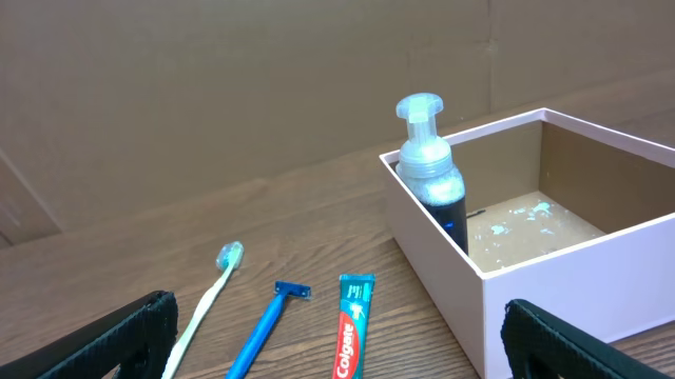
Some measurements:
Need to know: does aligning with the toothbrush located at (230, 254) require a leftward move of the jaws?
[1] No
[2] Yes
2
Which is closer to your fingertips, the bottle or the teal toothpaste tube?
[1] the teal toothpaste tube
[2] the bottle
2
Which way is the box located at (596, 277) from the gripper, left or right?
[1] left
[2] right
2
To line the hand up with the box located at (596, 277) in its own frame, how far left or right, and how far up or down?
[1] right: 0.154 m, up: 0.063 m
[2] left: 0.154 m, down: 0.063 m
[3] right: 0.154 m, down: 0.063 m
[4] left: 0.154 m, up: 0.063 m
3
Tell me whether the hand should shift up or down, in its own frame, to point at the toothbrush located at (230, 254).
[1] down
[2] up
1
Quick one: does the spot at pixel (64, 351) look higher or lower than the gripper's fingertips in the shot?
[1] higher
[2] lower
2
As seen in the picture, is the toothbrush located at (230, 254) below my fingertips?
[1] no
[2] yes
1
